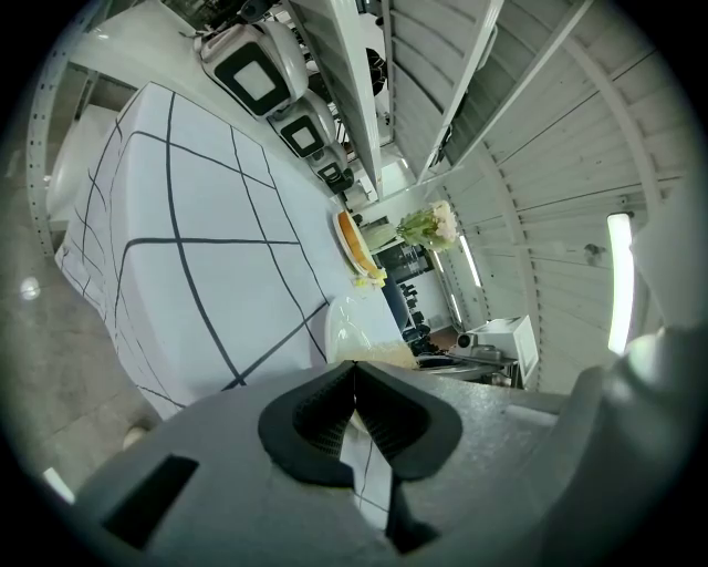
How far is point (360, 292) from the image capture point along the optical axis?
1.051 feet

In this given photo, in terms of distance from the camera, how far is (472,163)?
220.5 centimetres

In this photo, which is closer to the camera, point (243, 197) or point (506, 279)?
point (243, 197)

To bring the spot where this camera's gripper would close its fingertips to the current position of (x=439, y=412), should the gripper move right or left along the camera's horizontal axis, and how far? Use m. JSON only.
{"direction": "right", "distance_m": 0.022}

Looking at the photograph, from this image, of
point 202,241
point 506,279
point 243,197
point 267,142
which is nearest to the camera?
point 202,241

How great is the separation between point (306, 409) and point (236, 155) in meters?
0.196

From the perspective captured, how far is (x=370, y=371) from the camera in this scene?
0.086 m

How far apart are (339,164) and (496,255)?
3.505 metres

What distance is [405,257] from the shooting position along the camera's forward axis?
538.2 centimetres

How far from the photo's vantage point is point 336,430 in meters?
0.079

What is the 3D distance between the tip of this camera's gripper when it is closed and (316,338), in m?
0.044

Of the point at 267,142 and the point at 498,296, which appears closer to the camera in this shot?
the point at 267,142

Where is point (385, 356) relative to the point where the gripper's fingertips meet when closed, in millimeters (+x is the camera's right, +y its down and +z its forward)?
(18, 10, 20)

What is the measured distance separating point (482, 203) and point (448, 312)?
130.83 inches

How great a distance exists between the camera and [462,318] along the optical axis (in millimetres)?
4479

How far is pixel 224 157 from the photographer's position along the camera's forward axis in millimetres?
96

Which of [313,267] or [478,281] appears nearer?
[313,267]

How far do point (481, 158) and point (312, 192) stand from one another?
9.769 ft

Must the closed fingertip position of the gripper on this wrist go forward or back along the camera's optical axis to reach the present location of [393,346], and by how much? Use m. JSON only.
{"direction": "forward", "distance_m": 0.027}

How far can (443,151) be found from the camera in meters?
1.395

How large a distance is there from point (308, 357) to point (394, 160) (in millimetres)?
2157

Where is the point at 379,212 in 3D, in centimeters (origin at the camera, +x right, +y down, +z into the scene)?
(78.0, -208.1, 485.8)

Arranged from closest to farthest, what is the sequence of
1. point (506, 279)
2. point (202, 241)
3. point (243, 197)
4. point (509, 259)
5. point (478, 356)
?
point (202, 241), point (243, 197), point (478, 356), point (509, 259), point (506, 279)

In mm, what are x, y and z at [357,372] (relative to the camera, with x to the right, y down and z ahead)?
(2, 57, 96)

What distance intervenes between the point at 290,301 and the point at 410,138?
1.617 meters

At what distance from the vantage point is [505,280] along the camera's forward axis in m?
2.784

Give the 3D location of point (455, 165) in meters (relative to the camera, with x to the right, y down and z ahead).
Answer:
(1.015, -1.156, 1.337)
